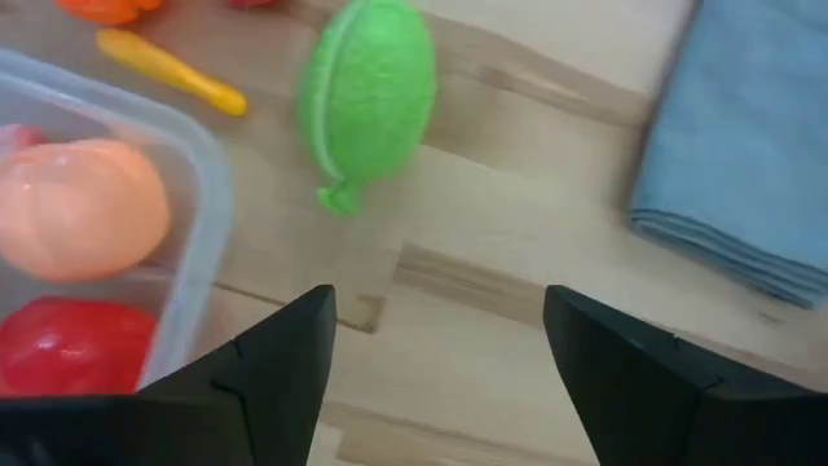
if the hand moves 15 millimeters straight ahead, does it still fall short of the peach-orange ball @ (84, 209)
yep

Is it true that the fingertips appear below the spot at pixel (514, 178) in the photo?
yep

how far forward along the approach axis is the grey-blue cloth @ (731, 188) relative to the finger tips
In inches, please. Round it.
3

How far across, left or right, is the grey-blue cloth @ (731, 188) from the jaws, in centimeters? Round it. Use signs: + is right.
+13

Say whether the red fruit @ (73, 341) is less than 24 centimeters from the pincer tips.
yep

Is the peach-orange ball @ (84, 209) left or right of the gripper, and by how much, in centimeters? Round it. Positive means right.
-12

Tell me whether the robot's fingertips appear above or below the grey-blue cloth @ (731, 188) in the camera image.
below

